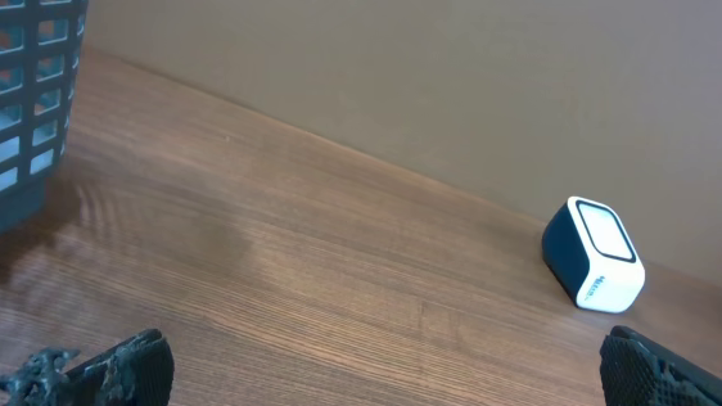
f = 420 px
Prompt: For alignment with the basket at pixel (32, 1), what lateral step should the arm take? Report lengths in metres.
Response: 0.182 to the left

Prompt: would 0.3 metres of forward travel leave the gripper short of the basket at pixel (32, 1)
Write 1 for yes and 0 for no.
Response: 0

